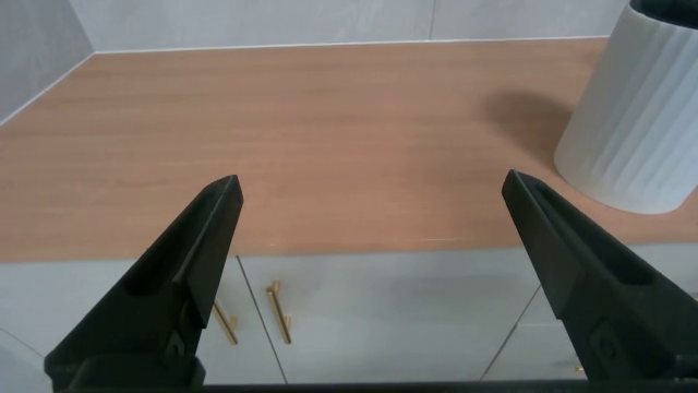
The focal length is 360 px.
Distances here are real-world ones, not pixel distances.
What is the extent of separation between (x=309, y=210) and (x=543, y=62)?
0.59 metres

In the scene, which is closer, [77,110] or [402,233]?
[402,233]

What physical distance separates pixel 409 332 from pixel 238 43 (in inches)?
26.25

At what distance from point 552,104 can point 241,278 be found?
20.94 inches

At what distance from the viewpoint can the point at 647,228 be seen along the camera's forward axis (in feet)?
1.21

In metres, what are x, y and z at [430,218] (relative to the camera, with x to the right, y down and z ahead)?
(0.088, 0.019, 0.378)

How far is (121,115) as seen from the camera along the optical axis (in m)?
0.55

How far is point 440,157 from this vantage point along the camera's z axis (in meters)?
0.46

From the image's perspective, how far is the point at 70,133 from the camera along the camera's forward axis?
0.52 metres

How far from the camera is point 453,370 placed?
0.69m

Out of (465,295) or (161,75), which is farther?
(161,75)

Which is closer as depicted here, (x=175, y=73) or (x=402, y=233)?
(x=402, y=233)

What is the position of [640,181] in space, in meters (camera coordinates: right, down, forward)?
(0.299, -0.020, 0.354)

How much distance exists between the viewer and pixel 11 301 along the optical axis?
408 mm

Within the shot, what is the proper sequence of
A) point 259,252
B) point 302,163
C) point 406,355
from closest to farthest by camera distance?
point 259,252 → point 302,163 → point 406,355

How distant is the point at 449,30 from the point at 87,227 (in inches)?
29.32

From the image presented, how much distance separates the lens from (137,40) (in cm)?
73.6

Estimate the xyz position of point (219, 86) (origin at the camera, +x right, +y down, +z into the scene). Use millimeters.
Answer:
(-226, -201, 617)

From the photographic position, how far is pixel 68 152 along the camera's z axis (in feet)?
1.57

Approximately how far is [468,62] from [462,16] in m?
0.13

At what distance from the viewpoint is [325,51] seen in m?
0.73

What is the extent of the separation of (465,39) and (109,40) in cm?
76.5

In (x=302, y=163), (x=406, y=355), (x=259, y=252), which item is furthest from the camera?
(x=406, y=355)
